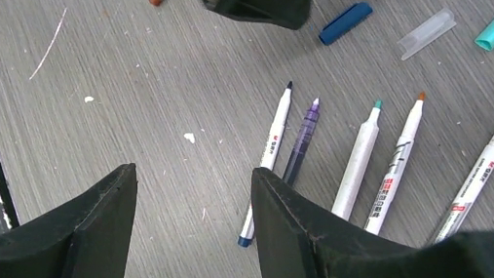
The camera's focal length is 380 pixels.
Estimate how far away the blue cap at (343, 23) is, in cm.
27.7
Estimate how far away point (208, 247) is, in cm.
31.4
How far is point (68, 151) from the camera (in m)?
0.361
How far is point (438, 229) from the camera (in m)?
0.267
